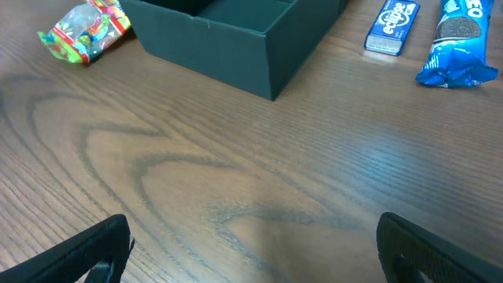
Relative to where the hand is now, is the Oreo packet at (457,67) left or right?
a. right b. left
a
gripper pushed 0.32 m where it points... still short of the Oreo packet at (457,67)?
a. No b. Yes
a
What is the up/down distance the TCP must travel in the tool frame to align with the Oreo packet at (457,67)?
a. down 0.04 m b. up 0.04 m
b
